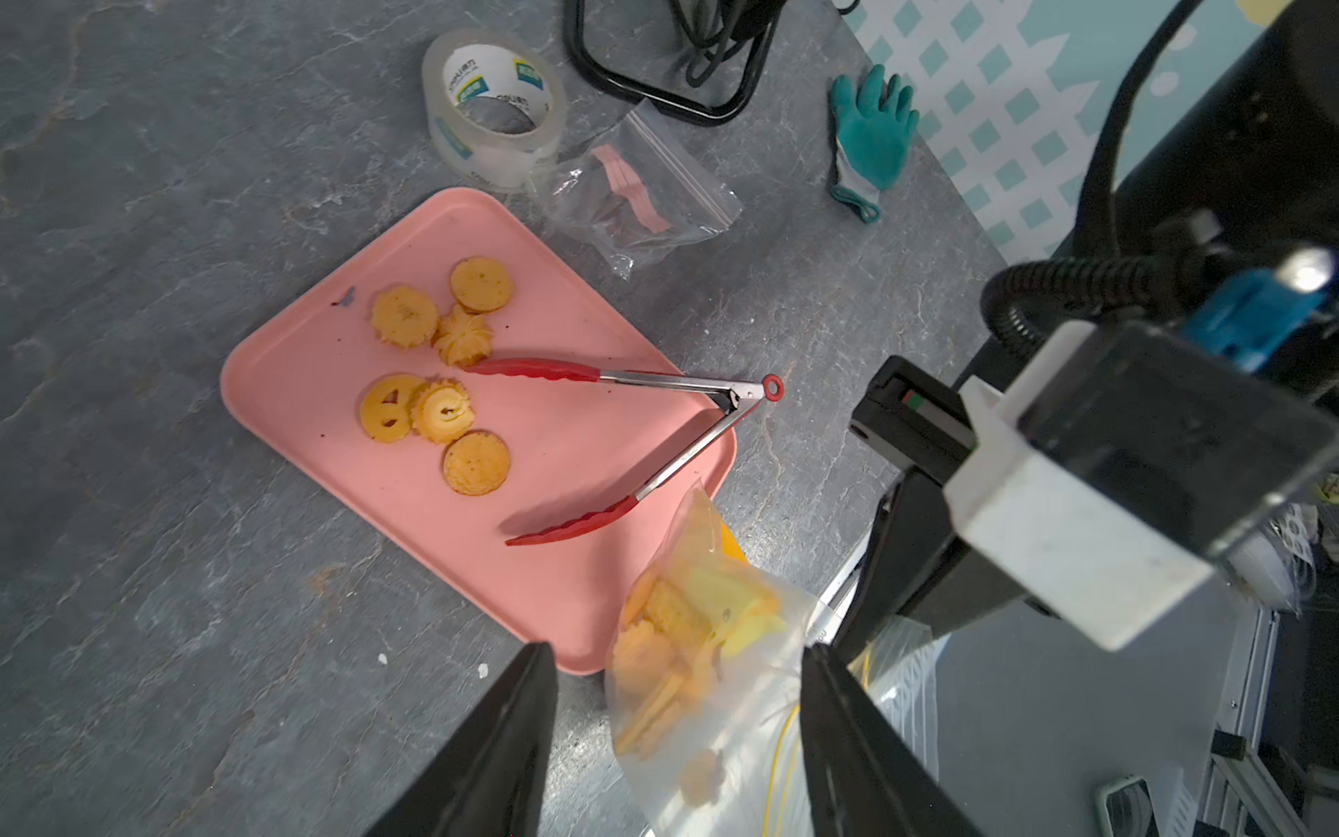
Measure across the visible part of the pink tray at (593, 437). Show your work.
True span: about 22.3 cm
Edges: (394, 540), (589, 286)
Span in the image = sqrt((589 - 394)^2 + (540 - 286)^2) = 320 px
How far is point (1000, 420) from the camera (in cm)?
9.4
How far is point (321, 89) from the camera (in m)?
0.350
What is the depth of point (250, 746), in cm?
25.6
